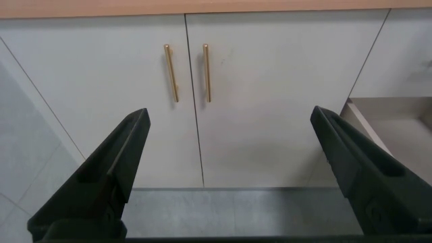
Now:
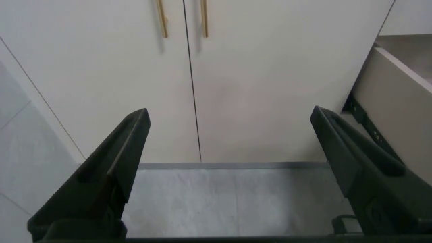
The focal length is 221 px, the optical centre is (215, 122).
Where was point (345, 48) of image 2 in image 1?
[323, 105]
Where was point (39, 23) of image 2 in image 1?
[75, 91]
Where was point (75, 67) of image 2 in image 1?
[101, 119]
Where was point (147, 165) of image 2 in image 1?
[156, 187]
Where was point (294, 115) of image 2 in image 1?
[284, 151]
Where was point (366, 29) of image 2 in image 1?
[340, 92]
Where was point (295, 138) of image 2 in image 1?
[286, 168]
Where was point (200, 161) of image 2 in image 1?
[202, 186]
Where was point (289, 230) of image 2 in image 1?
out of view
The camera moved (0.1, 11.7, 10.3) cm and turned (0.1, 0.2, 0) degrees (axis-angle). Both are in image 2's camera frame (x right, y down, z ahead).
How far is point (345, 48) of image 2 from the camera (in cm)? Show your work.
Same point in image 1: (323, 105)
Lens distortion: small
Corrected for the turn = (323, 105) rotated by (-0.1, -0.2, 0) degrees = (322, 105)
Parallax in y = 105 - 48 = 57 px
Pixels from centre = 105 - 122 = -17 px
Depth = (focal length × move down - pixels from centre × move ahead) / parallax = (221 × 11.7 - (-17) × 10.3) / 57 = (2585.7 - (-175.1)) / 57 = 2760.8 / 57 = 48.4 cm
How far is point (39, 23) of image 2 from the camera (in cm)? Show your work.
Same point in image 1: (75, 91)
Lens distortion: small
Corrected for the turn = (75, 91) rotated by (-0.1, -0.2, 0) degrees = (74, 91)
Parallax in y = 91 - 23 = 68 px
Pixels from centre = 91 - 122 = -31 px
Depth = (focal length × move down - pixels from centre × move ahead) / parallax = (221 × 11.7 - (-31) × 10.3) / 68 = (2585.7 - (-319.3)) / 68 = 2905 / 68 = 42.7 cm
